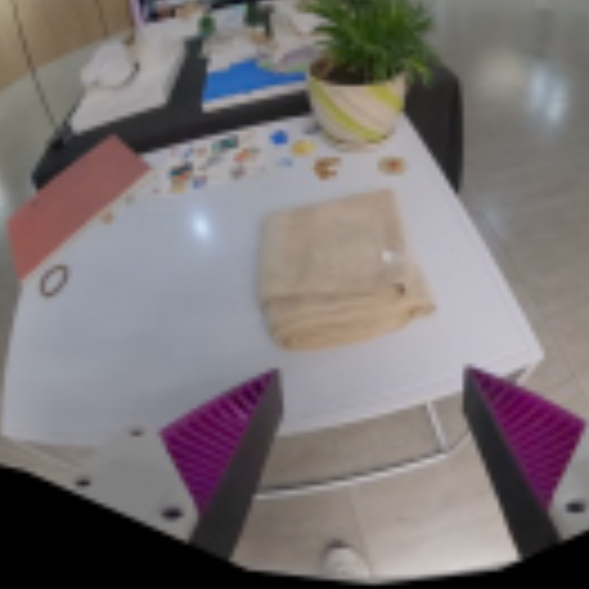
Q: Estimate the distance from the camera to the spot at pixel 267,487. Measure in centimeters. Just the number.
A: 114.4
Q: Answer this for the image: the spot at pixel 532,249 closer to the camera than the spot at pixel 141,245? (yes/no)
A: No.
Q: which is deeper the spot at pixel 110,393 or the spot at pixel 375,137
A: spot at pixel 375,137
